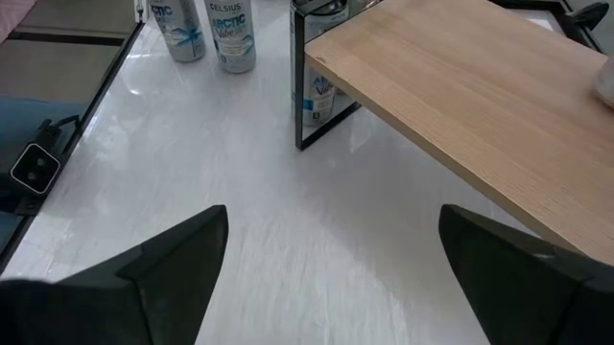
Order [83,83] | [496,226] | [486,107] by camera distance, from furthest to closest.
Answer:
1. [83,83]
2. [486,107]
3. [496,226]

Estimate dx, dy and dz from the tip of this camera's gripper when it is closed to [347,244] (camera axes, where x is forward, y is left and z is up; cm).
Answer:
(22.2, -3.2, -5.9)

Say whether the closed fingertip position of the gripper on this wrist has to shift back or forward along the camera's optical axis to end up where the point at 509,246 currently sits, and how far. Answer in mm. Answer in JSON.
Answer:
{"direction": "back", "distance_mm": 32}

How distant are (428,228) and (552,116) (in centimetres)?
15.9

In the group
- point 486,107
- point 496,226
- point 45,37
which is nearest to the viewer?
point 496,226

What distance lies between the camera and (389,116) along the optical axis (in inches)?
9.26

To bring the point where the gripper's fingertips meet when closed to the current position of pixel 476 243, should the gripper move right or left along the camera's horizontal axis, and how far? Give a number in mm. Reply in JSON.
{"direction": "right", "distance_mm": 38}

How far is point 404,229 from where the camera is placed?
0.342 metres

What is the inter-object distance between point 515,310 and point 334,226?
10.57 inches

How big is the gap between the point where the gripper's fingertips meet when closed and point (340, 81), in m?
0.172

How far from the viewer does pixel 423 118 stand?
0.757ft

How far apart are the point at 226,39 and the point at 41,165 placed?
25.7cm

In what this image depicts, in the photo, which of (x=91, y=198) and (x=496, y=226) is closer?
(x=496, y=226)

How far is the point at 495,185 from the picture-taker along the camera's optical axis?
0.203 m

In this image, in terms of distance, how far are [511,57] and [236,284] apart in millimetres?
326

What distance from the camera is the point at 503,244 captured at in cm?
7.9

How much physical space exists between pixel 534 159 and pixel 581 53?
143mm

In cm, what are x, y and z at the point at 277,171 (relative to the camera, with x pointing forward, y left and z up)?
(37.7, 3.5, 0.0)

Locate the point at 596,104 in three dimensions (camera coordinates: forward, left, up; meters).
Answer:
(0.243, -0.225, 0.052)

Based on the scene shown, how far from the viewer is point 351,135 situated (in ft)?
1.336

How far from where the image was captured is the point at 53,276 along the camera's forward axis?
0.307 meters

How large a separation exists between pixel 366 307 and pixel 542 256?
256 mm

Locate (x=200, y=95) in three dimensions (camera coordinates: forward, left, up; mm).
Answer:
(438, 150, 106)

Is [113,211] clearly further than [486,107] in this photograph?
Yes

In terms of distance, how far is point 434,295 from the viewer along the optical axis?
306 mm

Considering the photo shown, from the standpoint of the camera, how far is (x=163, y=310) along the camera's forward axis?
6.8cm

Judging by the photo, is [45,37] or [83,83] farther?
[45,37]
